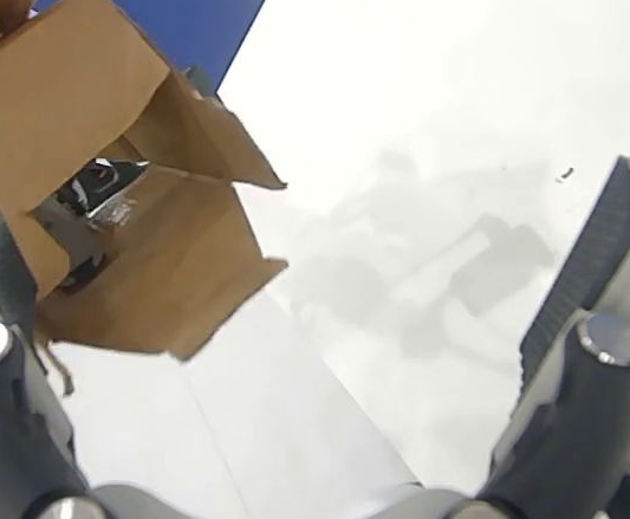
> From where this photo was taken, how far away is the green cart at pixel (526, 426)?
I don't see the green cart anywhere in the frame.
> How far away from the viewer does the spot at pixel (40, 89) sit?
16.1 cm
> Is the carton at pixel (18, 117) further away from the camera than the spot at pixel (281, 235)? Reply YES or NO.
NO
